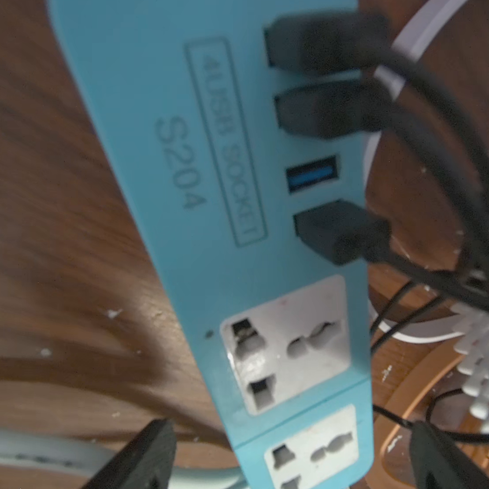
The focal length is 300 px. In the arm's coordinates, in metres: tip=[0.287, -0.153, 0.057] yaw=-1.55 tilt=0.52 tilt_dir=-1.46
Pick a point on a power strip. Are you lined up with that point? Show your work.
Power strip: pixel (161, 37)
Where the gripper would land: (288, 413)
Gap right in the picture: about -0.022 m
Gap up in the picture: about 0.094 m
Picture right, in the arm's axes = (cos(yaw), sin(yaw)) = (cos(-1.55), sin(-1.55)) = (0.021, -1.000)
Picture up, in the arm's axes = (-sin(yaw), cos(yaw)) = (1.000, 0.021)
Move = gap right * picture right + gap up * picture up = -0.022 * (0.021, -1.000) + 0.094 * (1.000, 0.021) = (0.094, 0.024) m
New position = tip + move = (0.287, -0.153) + (0.094, 0.024) = (0.381, -0.129) m
Length of the move = sqrt(0.094^2 + 0.024^2) = 0.097 m
Lined up (within 0.02 m)? 0.097 >= 0.02, so no
